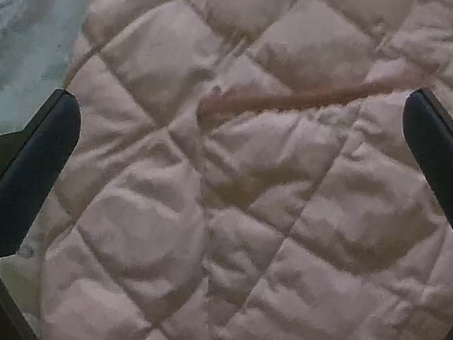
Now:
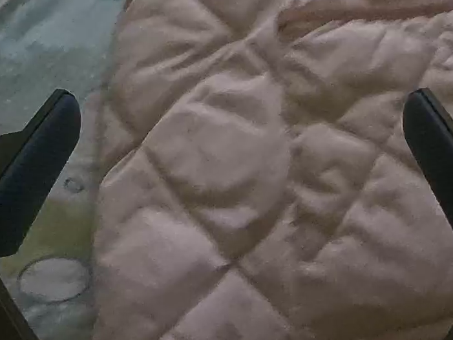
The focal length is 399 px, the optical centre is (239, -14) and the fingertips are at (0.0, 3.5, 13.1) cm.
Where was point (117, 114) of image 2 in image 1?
[56, 194]
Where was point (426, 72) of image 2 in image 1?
[335, 161]
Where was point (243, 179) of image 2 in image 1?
[162, 257]
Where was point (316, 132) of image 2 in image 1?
[227, 217]
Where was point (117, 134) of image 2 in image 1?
[57, 213]
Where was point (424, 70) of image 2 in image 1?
[333, 159]
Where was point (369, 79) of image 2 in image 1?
[278, 170]
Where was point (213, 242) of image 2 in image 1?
[138, 308]
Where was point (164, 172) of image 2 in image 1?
[94, 249]
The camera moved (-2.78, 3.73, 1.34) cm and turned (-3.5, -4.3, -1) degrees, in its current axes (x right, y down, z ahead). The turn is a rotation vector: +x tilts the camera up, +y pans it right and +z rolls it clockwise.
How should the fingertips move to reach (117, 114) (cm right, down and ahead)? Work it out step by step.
Match in image 1: (56, 194)
Lens distortion: too large to triangulate
Depth by eye ≈ 17.1 cm
Right of the camera ≈ -5.6 cm
Down from the camera ≈ 5.9 cm
From the fingertips = (right, down, depth) - fingertips = (-5.6, 5.9, 17.1) - (0.0, 3.5, 13.1) = (-5.6, 2.4, 4.0) cm
Between the fingers? no
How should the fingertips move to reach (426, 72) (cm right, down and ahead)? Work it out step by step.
Match in image 1: (335, 161)
Lens distortion: too large to triangulate
Depth by eye ≈ 16.9 cm
Right of the camera ≈ 8.7 cm
Down from the camera ≈ 4.0 cm
From the fingertips = (right, down, depth) - fingertips = (8.7, 4.0, 16.9) - (0.0, 3.5, 13.1) = (8.7, 0.5, 3.8) cm
Between the fingers? no
